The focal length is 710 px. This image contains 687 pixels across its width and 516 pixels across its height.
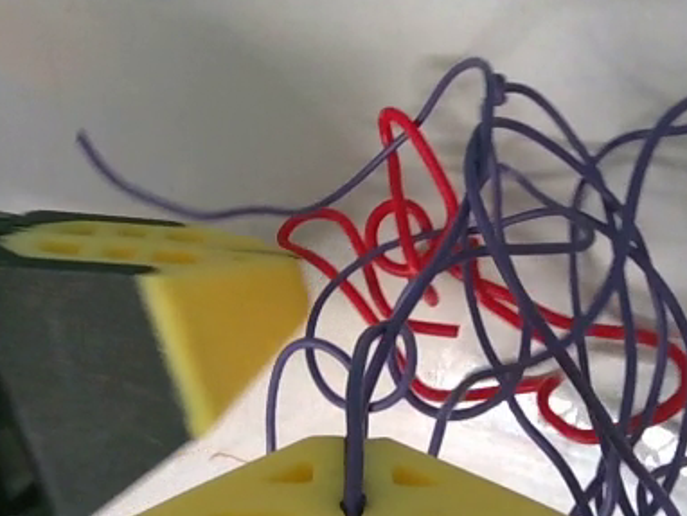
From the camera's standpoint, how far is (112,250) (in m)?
0.15

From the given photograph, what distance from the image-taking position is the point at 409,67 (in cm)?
17.2

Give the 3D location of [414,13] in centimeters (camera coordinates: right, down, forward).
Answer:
(1.7, -5.9, 16.9)

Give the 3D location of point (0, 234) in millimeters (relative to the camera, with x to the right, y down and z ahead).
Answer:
(-76, -5, 156)

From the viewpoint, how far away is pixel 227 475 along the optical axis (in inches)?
3.19

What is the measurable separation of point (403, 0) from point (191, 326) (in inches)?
3.72

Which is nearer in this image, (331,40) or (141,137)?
(331,40)

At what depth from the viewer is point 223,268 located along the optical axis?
0.14 m

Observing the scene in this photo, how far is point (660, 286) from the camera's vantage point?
0.458ft

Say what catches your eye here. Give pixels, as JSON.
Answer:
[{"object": "purple cable", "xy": [621, 329]}]

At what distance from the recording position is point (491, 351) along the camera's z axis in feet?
0.56

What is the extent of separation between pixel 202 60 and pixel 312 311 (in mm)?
88

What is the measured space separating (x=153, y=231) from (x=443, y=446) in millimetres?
92

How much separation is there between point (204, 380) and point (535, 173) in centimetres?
8.3

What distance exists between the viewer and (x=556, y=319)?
157 mm

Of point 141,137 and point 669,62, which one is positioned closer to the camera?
point 669,62

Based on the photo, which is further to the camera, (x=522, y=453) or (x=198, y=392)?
(x=522, y=453)

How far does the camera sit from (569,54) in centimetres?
14.6
